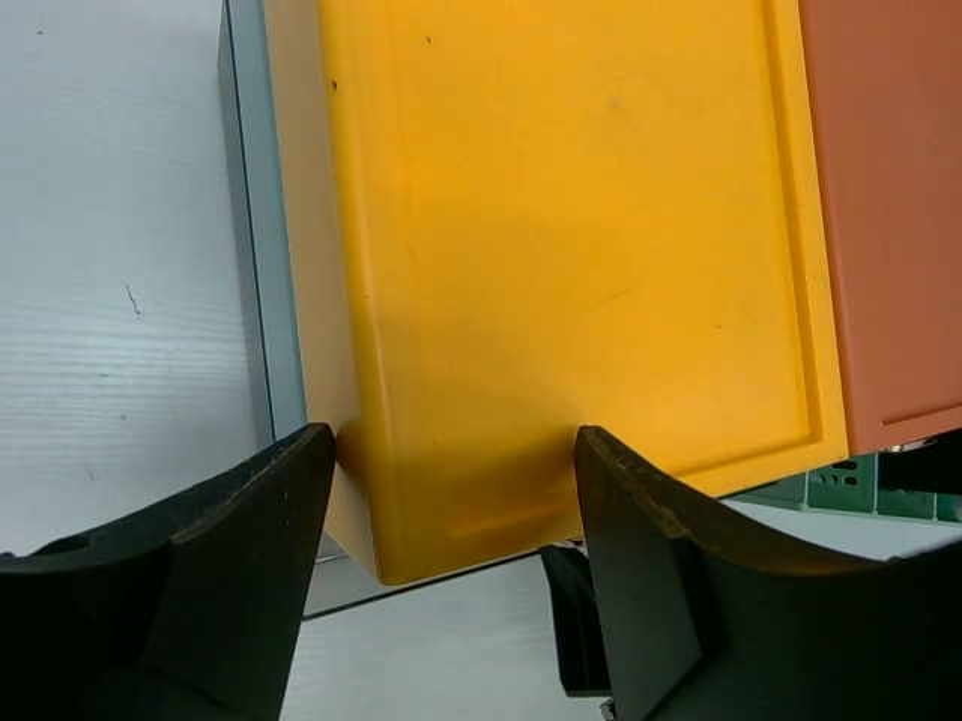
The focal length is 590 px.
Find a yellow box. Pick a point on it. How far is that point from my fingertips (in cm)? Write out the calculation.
Where the fingertips would meet: at (452, 437), depth ≈ 14.9 cm
Yellow box: at (552, 202), depth ≈ 14.6 cm
Forward = object depth - fingertip depth = 14.6 - 14.9 = -0.3 cm
Right of the fingertips ≈ 2.5 cm
Down from the fingertips ≈ -5.9 cm
Distance = √(forward² + right² + down²) = √((-0.3)² + 2.5² + (-5.9)²) = 6.4 cm
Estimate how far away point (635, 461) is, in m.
0.11
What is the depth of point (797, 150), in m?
0.18
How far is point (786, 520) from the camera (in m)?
0.51
